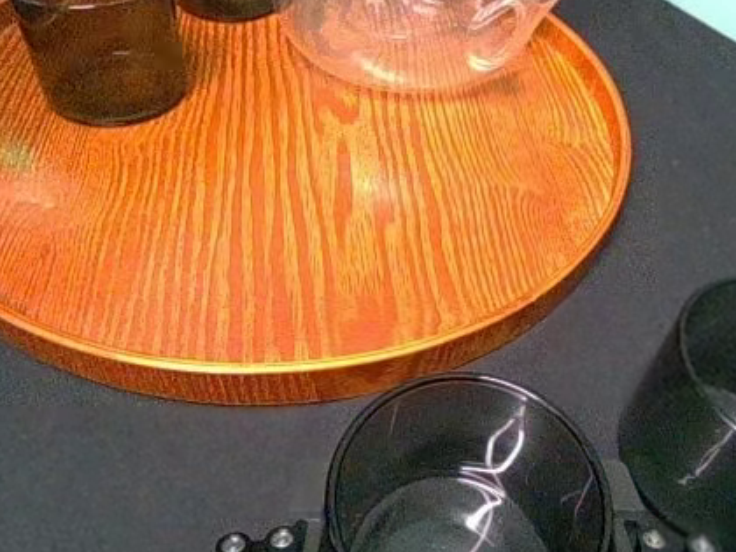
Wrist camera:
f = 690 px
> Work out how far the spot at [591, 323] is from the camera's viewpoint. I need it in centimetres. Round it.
26 centimetres
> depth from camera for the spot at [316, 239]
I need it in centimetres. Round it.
28 centimetres
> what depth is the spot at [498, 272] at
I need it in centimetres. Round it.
27 centimetres
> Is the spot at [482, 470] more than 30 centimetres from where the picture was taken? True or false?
false
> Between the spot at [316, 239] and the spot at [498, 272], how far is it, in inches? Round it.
3 inches
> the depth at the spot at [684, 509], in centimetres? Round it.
19 centimetres
